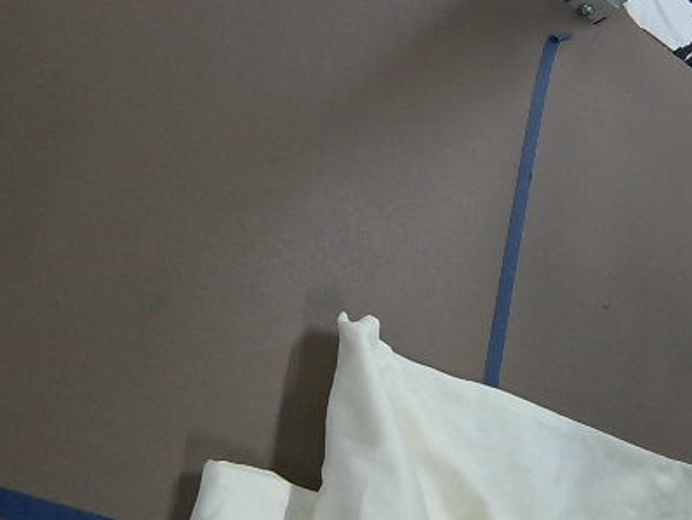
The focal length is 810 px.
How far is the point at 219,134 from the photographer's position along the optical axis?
14.63 inches

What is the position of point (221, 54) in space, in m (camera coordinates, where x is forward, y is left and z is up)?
(0.382, 0.059, 0.097)

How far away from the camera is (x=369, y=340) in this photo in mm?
370

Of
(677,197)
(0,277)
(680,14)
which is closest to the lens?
(0,277)

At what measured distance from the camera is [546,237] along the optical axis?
0.461 metres

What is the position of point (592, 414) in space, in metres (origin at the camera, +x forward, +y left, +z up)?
(0.446, -0.136, -0.085)

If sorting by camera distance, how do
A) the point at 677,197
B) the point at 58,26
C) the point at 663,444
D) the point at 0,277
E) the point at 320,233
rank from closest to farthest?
1. the point at 0,277
2. the point at 58,26
3. the point at 320,233
4. the point at 663,444
5. the point at 677,197

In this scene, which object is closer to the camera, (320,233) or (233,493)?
(233,493)

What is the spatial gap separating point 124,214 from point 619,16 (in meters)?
0.378

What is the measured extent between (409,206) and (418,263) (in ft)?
0.100

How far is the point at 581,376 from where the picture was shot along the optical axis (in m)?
0.449

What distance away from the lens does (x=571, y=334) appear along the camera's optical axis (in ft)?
1.486

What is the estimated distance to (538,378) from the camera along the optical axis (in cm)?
43.3

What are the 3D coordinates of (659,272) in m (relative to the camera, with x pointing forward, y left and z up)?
(0.505, -0.199, -0.008)

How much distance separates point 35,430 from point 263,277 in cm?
11.2

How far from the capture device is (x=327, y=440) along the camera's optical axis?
357 mm

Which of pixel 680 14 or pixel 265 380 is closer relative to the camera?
pixel 265 380

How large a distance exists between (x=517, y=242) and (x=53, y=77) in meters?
0.252

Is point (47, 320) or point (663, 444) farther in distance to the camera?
point (663, 444)

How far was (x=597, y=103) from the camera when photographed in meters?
0.513

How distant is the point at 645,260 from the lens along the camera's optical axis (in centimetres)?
50.1

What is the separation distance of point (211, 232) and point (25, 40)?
4.31 inches

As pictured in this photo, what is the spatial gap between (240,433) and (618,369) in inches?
9.23
